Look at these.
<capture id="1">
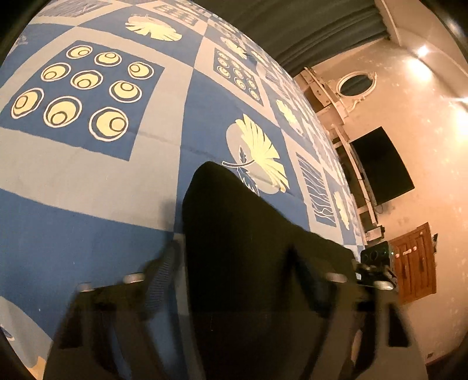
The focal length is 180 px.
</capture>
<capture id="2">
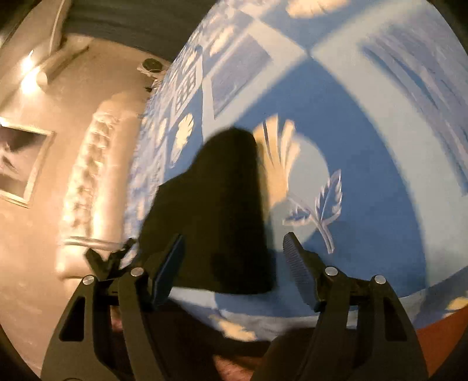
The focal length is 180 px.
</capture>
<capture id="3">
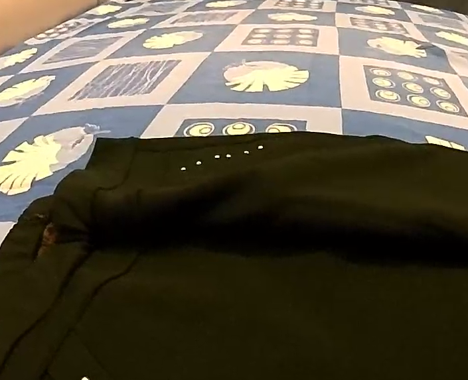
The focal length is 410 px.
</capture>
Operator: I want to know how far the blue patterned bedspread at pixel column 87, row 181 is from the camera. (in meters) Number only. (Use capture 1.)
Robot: 0.082
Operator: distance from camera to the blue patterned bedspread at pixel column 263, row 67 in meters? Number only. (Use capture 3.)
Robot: 0.619
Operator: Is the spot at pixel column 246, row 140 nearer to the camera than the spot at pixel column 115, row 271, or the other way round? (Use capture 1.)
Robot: spot at pixel column 115, row 271
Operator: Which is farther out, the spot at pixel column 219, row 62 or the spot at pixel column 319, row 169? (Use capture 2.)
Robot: spot at pixel column 219, row 62
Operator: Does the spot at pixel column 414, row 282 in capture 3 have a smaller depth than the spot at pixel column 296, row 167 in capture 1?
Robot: Yep
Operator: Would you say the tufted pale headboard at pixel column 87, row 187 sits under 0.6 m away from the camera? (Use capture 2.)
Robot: Nope
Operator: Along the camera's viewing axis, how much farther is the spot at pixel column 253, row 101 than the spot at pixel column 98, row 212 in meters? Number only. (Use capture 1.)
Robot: 0.240
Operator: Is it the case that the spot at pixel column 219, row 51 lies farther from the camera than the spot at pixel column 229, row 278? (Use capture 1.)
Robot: Yep
